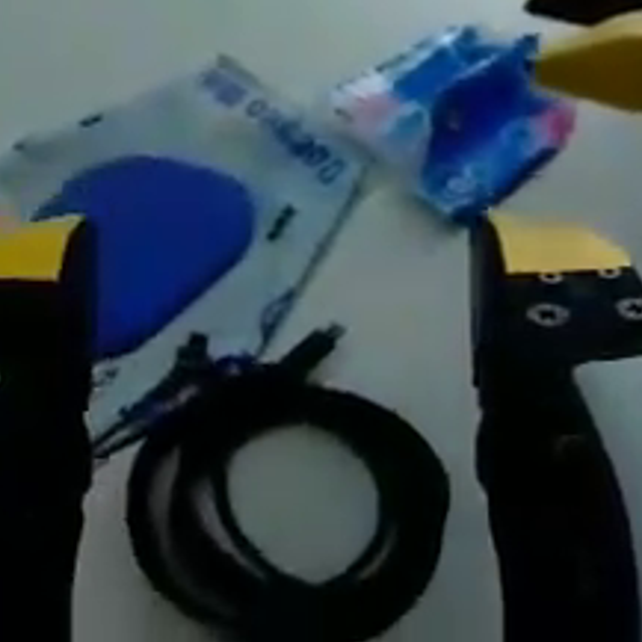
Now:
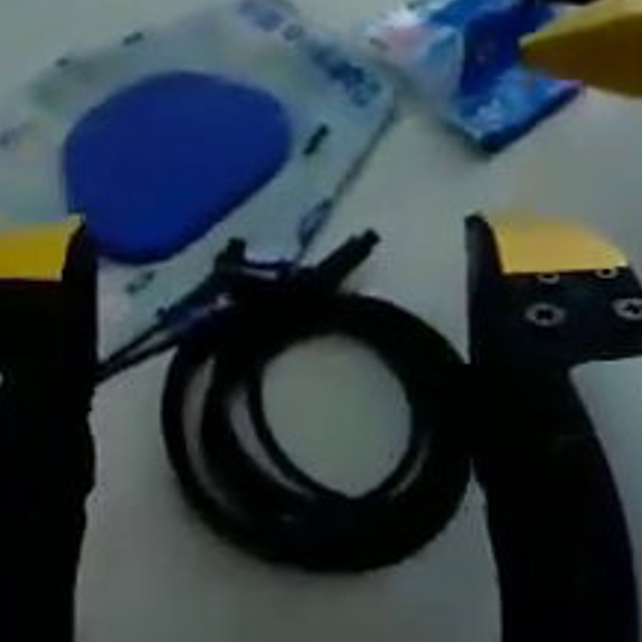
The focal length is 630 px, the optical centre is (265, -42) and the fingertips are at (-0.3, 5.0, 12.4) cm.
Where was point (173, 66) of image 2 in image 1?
[132, 150]
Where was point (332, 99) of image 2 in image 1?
[297, 177]
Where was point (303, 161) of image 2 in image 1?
[266, 246]
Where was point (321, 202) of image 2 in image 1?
[284, 292]
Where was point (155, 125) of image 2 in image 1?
[116, 211]
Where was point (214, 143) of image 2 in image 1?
[175, 229]
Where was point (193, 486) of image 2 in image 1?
[160, 571]
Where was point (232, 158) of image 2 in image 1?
[193, 245]
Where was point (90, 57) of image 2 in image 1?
[48, 140]
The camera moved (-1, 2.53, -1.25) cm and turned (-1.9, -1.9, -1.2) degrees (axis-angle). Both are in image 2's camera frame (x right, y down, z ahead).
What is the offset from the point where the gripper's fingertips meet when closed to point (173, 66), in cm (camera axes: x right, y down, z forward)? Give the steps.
In image 1: (132, 150)
Lens distortion: too large to triangulate
Depth ≈ 29.0 cm
Right of the camera = (x − centre x) × depth ÷ focal length = (173 − 265) × 29.0 ÷ 630 = -4.2 cm
Down from the camera = (y − centre y) × depth ÷ focal length = (66 − (-42)) × 29.0 ÷ 630 = 5.0 cm
Offset = (right, down, depth) − fingertips = (-4.2, 5.0, 29.0) − (-0.3, 5.0, 12.4) = (-3.9, 0.0, 16.6) cm
Between the fingers? no
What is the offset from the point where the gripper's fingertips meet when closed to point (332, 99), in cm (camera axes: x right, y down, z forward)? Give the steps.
In image 1: (297, 177)
Lens distortion: too large to triangulate
Depth ≈ 29.2 cm
Right of the camera = (x − centre x) × depth ÷ focal length = (332 − 265) × 29.2 ÷ 630 = 3.1 cm
Down from the camera = (y − centre y) × depth ÷ focal length = (99 − (-42)) × 29.2 ÷ 630 = 6.5 cm
Offset = (right, down, depth) − fingertips = (3.1, 6.5, 29.2) − (-0.3, 5.0, 12.4) = (3.4, 1.5, 16.8) cm
Between the fingers? no
